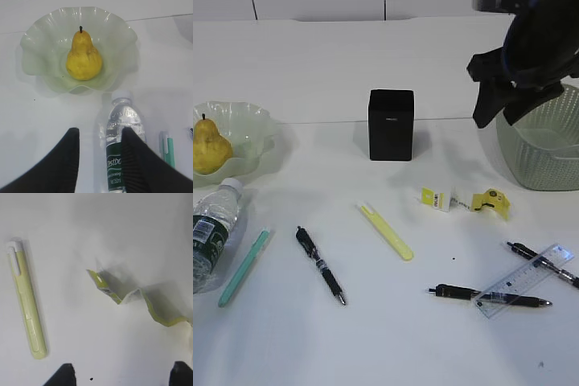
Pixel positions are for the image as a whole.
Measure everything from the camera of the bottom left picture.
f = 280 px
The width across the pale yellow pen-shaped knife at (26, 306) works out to 1.8 cm.
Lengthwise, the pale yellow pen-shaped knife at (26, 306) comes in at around 13.1 cm.
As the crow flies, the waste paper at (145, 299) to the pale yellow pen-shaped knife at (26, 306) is 13.0 cm.
